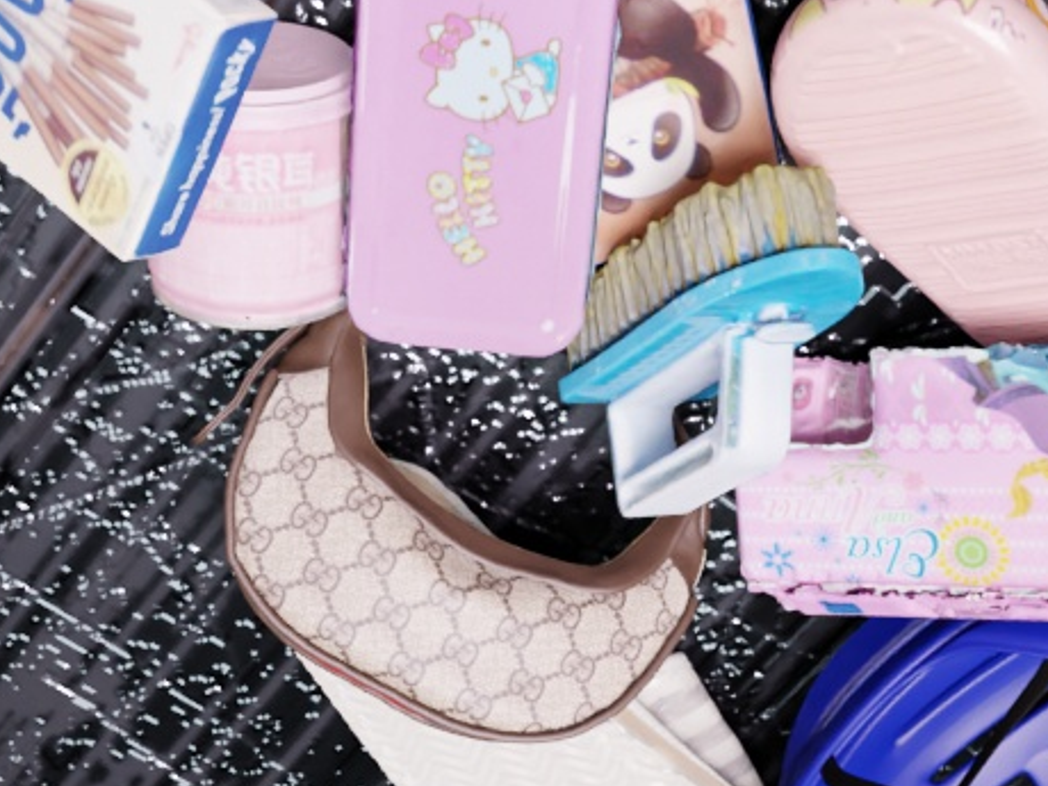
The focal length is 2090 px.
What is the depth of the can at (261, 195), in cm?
63.9
